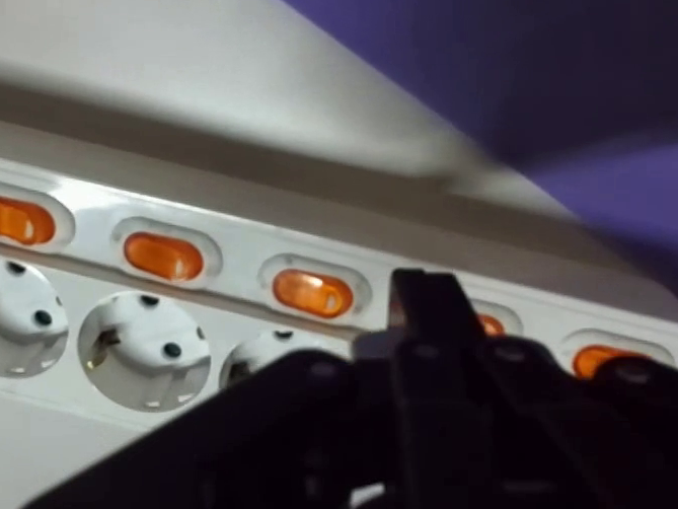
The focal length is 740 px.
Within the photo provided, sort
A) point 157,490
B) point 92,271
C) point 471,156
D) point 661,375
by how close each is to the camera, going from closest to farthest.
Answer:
point 157,490
point 661,375
point 92,271
point 471,156

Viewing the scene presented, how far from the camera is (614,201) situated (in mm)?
227

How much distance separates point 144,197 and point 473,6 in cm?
10.4

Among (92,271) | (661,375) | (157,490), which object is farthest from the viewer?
(92,271)

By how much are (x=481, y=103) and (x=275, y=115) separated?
60 millimetres

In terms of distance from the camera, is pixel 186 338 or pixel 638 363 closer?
pixel 638 363

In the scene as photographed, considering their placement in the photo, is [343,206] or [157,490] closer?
[157,490]

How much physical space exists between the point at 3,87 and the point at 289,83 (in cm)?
8.9

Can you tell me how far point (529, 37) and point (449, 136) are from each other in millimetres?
35

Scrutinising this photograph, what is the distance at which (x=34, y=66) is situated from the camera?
219 millimetres

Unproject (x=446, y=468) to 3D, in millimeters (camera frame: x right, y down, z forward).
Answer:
(13, 26, 92)

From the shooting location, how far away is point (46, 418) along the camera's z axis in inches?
10.75

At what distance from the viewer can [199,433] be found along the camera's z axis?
0.103 m

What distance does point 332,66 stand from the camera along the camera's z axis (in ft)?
0.704

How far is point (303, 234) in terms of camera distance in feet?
0.647

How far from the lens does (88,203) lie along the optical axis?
7.76 inches

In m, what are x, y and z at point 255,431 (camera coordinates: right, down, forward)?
(-0.012, 0.025, 0.104)

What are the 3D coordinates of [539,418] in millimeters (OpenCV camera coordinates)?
(28, 23, 105)

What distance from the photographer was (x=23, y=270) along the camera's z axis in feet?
0.731

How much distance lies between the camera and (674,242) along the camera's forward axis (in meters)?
0.232

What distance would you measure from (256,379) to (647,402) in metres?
0.060

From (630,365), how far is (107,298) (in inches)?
5.42

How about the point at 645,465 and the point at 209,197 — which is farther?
the point at 209,197
